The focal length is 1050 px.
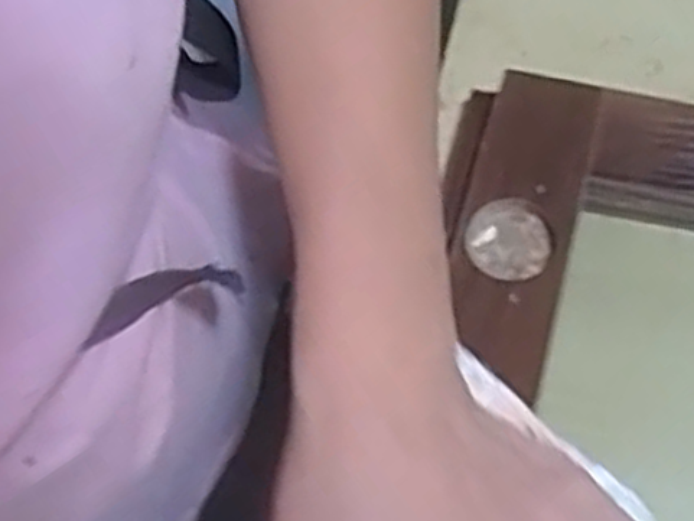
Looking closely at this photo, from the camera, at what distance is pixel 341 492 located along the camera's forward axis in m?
0.305

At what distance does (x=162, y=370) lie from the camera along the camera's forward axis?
1.261 feet

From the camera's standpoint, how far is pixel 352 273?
0.330m

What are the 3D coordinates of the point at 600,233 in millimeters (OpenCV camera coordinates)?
(108, -11, 440)

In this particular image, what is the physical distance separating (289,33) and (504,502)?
0.540ft

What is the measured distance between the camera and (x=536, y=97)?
0.439 metres

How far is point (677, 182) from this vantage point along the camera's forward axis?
415mm

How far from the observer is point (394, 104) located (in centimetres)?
34.1

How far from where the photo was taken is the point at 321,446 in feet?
1.028

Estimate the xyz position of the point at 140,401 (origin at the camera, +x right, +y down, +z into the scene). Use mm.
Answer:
(-66, 45, 377)

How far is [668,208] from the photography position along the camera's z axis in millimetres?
421

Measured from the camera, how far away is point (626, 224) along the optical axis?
0.438 meters

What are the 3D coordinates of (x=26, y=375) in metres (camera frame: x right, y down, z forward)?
(-0.086, 0.030, 0.316)
